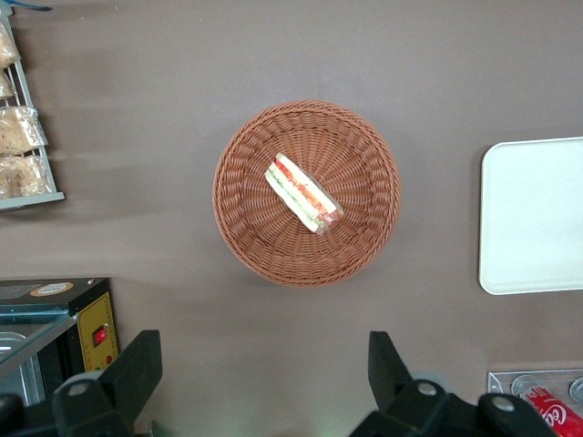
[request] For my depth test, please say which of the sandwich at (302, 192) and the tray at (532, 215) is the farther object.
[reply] The tray.
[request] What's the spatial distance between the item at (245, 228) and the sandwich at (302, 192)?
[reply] 14.1 cm.
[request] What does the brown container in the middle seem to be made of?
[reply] It seems to be made of woven wicker or a similar material.
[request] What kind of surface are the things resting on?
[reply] A plain grey surface
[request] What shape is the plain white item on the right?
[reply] It looks like a rectangle with rounded corners, though part of it is out of view.
